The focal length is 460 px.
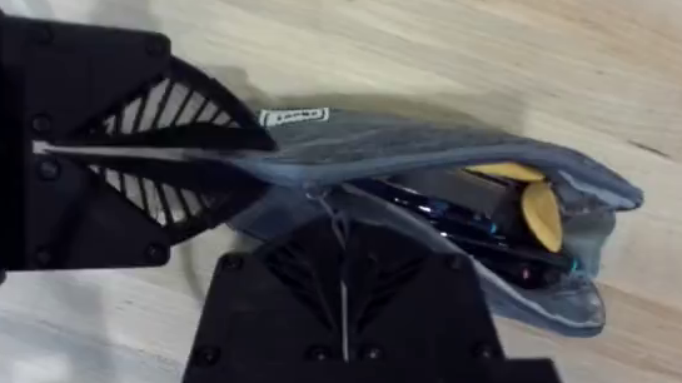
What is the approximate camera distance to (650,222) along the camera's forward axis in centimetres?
29.3

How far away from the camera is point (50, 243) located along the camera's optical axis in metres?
0.16

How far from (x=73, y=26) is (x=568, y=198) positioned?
255 mm

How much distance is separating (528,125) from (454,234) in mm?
89

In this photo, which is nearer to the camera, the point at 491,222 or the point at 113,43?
the point at 113,43

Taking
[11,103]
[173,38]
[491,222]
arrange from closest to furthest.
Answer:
1. [11,103]
2. [491,222]
3. [173,38]

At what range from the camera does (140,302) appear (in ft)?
0.97

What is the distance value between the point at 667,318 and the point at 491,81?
7.66 inches

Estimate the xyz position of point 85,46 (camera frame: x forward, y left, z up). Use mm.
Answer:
(155, 86, 49)

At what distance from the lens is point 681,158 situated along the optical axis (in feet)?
0.95

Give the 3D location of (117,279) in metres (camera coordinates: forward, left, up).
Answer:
(0.293, 0.144, -0.057)

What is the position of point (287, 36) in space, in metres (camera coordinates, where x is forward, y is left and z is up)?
(0.281, 0.033, 0.095)

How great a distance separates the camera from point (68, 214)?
0.16 meters

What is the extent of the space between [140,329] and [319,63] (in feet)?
0.68

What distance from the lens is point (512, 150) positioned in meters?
0.20

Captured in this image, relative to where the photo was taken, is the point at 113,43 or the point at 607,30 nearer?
the point at 113,43

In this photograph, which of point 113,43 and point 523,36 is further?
point 523,36

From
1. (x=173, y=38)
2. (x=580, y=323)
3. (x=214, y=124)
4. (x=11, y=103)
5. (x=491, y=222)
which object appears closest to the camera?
(x=11, y=103)

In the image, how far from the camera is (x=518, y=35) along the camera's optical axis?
0.28 metres

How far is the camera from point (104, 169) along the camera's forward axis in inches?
6.54

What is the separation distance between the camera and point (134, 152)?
168mm

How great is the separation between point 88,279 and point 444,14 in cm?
28.0

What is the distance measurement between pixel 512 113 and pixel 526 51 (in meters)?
0.04
